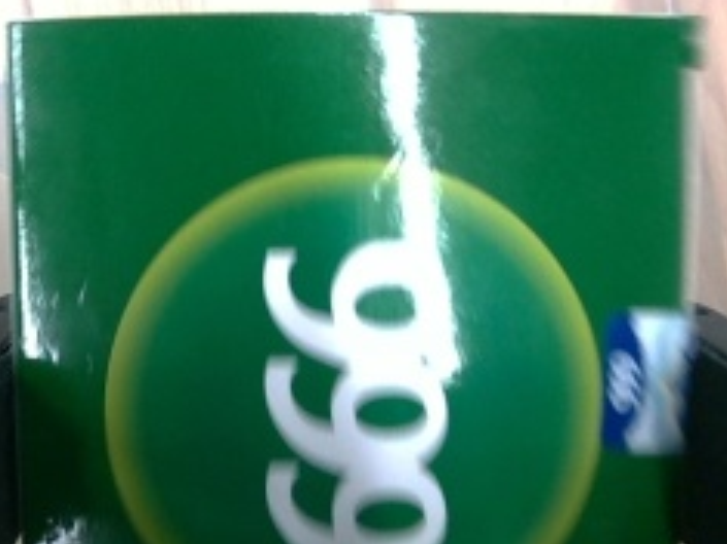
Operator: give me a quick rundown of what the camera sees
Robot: A glossy green package fills most of the view, with a yellow-green ring and large white sideways characters on its face. A small blue and white patch sits near its right edge. Dark shapes show at the lower left and right edges, and a pale, wood-like surface is visible behind.
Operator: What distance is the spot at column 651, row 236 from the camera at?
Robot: about 0.075 m
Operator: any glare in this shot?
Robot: Yes, a bright white streak of reflected light runs down from the top, right of center, and washes out part of the print.
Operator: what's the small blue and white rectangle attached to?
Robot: The glossy green box
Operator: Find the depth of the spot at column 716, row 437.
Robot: about 0.077 m
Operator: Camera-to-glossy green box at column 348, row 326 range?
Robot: about 0.069 m
